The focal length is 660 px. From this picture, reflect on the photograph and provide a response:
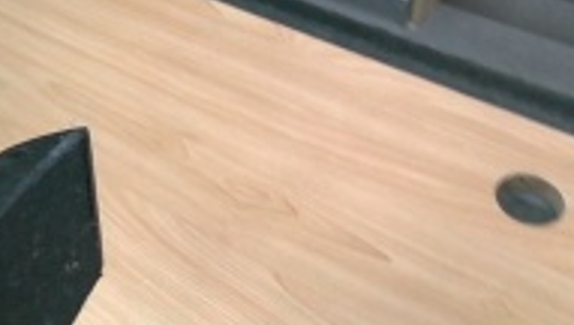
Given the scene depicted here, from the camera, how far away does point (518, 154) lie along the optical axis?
0.500 m

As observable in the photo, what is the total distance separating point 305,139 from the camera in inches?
20.25

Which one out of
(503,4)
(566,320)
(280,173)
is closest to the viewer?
(566,320)

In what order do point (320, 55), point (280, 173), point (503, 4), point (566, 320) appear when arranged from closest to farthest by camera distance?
point (566, 320), point (280, 173), point (320, 55), point (503, 4)

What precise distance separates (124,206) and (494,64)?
131.9cm

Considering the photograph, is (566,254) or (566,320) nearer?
(566,320)

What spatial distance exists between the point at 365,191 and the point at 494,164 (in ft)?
0.344

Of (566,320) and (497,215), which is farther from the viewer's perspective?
(497,215)

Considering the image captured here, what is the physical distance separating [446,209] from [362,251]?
0.239ft

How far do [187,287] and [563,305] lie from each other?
236 mm

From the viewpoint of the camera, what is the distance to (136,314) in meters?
0.409

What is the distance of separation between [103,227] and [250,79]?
18.5 centimetres

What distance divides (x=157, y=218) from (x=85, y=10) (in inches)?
11.18

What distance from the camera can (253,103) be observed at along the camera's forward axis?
0.546m

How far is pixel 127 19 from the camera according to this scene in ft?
2.080

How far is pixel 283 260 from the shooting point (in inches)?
17.11

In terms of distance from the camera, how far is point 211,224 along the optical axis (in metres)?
0.456

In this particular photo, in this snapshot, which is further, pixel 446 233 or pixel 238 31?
pixel 238 31

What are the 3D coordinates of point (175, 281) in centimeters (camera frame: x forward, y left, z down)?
(42.5, 6.9, 7.4)

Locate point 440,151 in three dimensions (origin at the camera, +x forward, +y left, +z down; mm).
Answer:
(504, -120, -9)

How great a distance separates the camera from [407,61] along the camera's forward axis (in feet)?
5.244

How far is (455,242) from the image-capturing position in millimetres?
443

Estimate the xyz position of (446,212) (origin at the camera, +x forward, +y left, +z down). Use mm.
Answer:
(461, -114, 35)
